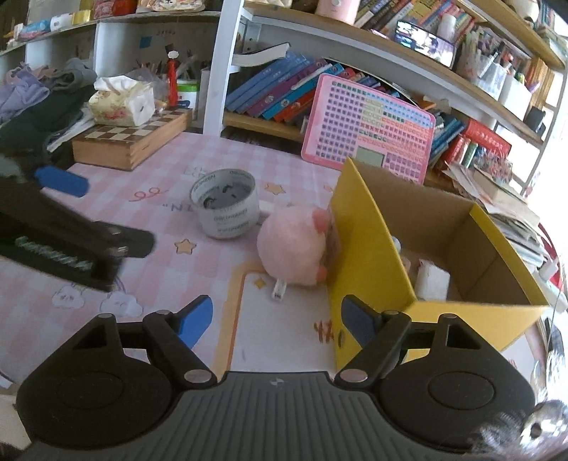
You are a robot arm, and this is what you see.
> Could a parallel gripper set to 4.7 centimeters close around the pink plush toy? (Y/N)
N
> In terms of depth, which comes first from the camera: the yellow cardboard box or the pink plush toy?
the pink plush toy
